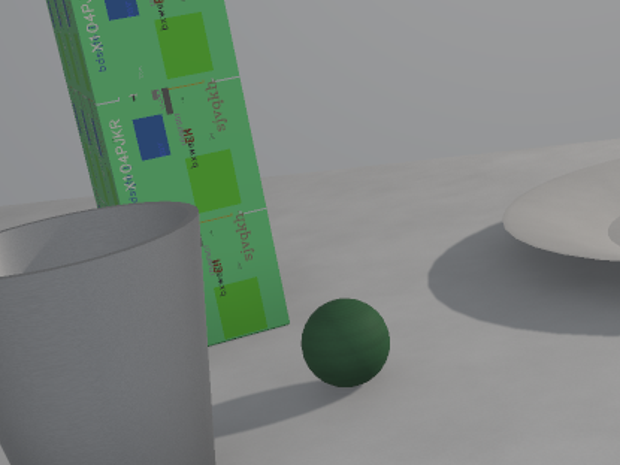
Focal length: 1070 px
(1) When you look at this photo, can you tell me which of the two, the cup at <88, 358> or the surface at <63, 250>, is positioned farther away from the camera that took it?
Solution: surface at <63, 250>
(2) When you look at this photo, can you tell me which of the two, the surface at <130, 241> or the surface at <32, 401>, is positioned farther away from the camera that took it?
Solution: surface at <130, 241>
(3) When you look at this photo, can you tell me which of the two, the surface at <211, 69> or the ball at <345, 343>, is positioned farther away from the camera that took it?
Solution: surface at <211, 69>
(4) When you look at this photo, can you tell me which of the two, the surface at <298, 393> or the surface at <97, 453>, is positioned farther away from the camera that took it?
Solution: surface at <298, 393>
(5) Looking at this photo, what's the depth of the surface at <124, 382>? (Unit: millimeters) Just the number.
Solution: 293
